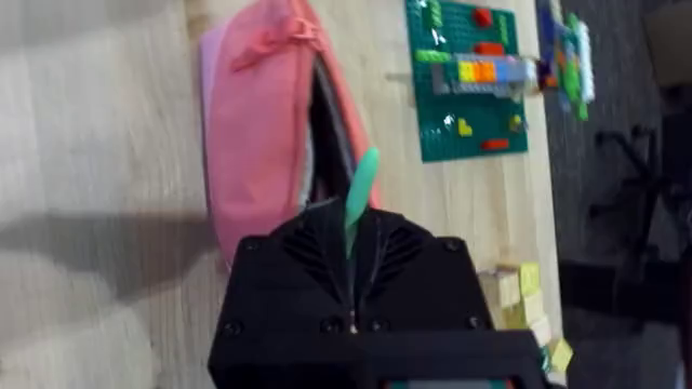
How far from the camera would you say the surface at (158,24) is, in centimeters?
Its depth is about 27.0 centimeters.
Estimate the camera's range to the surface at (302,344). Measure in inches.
I'd say 4.4 inches.
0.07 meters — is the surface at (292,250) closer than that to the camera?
No.
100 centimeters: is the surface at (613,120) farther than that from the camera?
Yes.
